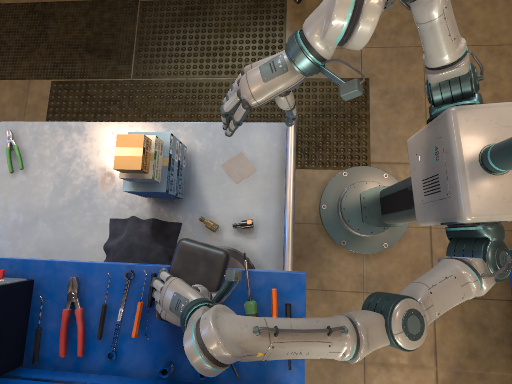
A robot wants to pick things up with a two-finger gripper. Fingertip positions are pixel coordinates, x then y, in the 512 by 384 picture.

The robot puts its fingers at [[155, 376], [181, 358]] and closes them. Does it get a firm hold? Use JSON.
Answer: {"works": true}

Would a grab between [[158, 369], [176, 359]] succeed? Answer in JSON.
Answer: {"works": true}

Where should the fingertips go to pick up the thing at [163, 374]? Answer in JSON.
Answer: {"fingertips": [[161, 359], [175, 374]]}

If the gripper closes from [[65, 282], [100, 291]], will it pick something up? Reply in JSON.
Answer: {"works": false, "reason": "off_balance"}

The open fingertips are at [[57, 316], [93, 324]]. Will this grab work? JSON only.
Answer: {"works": true}

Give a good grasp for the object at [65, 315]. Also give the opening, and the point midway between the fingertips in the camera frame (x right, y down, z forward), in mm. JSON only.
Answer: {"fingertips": [[60, 315], [89, 315]], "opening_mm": 71, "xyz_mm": [-411, 281, 683]}

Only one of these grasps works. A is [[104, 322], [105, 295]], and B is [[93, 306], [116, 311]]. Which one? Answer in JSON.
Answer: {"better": "B", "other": "too_narrow"}

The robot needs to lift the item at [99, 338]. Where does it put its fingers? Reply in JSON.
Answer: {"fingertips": [[94, 319], [110, 321]]}

